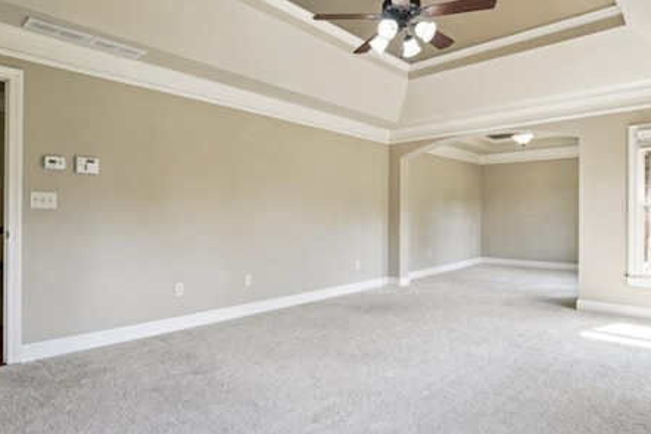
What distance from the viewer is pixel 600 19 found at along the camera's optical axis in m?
4.10

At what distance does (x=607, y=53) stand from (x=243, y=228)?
4419mm

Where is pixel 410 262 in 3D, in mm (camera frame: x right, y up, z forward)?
(1618, -881, 8041)

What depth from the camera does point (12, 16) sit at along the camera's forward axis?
3.18 metres

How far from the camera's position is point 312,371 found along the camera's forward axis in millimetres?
3289

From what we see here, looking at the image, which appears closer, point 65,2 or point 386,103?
point 65,2

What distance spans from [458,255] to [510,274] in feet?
4.27

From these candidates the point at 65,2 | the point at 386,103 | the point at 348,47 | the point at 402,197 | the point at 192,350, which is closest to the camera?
the point at 65,2

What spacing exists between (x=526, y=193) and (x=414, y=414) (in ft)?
28.0

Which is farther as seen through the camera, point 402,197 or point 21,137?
point 402,197

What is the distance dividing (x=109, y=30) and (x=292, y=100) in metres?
2.35

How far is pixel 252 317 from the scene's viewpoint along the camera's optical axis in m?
4.99

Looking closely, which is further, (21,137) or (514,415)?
(21,137)

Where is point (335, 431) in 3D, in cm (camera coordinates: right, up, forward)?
(5, -123, 238)

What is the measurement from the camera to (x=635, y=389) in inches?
116

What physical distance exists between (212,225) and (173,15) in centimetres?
217

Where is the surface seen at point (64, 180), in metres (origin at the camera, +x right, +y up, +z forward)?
(-2.29, 0.32, 3.68)

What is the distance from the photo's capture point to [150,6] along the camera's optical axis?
3.40m

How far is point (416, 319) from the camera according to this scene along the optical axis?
16.0 feet

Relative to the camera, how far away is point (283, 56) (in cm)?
448

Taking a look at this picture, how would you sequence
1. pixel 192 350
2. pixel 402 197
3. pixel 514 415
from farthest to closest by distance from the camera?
pixel 402 197 > pixel 192 350 > pixel 514 415

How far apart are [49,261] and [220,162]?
1957 millimetres

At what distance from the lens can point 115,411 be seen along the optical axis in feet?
8.57
